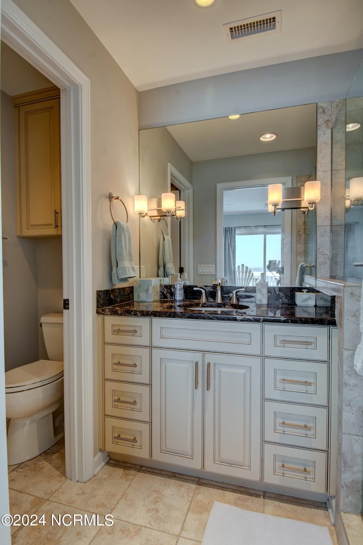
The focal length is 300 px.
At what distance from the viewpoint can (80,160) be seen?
5.21 feet

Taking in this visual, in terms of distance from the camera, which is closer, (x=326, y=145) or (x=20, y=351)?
(x=326, y=145)

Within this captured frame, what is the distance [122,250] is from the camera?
1862 millimetres

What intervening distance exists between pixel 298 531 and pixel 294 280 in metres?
1.32

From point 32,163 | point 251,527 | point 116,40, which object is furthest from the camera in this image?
point 32,163

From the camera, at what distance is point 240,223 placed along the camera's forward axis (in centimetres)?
212

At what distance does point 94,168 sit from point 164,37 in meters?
0.90

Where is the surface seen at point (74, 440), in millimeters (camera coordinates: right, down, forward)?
(-589, 918, 1619)

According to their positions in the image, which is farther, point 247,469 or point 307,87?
point 307,87

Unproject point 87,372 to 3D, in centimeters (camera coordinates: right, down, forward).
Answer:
(-52, 55, 165)

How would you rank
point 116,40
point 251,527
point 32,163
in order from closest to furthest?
point 251,527
point 116,40
point 32,163

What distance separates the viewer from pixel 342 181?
1810 mm

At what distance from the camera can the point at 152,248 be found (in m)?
2.33

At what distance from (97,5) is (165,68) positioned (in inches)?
23.0

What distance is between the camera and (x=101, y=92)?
5.89 ft

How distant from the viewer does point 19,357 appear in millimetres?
2285

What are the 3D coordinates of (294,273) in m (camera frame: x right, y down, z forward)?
(0.77, 0.01, 2.02)

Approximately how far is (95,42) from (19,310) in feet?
6.23

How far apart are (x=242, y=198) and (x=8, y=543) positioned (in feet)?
6.65

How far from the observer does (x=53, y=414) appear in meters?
2.16

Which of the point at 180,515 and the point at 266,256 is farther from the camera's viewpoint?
the point at 266,256

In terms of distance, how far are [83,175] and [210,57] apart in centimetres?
117

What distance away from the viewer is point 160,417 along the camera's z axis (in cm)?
165
